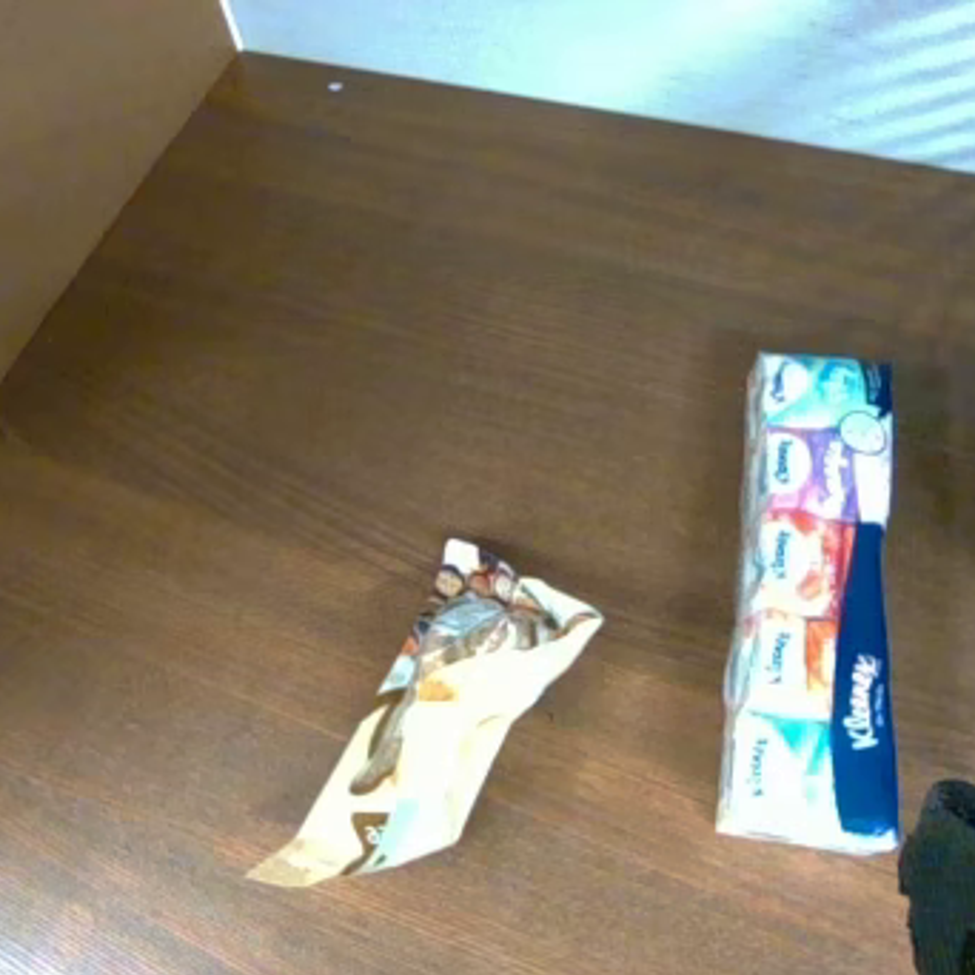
Q1. How much distance lies between the colourful tissue pack at pixel (813,745) and the small beige packet at pixel (503,631), point to point?
A1. 0.158m.

Q2. Need to know how long the colourful tissue pack at pixel (813,745) is before moving on.
A2. 0.262m.

Q3. What's the minimum gripper opening that fits around the colourful tissue pack at pixel (813,745)?
A3. 0.068m.

Q4. Checking: how far is the small beige packet at pixel (503,631) from my camera right now?
A4. 0.480m.

Q5. depth of the colourful tissue pack at pixel (813,745)
A5. 0.431m.

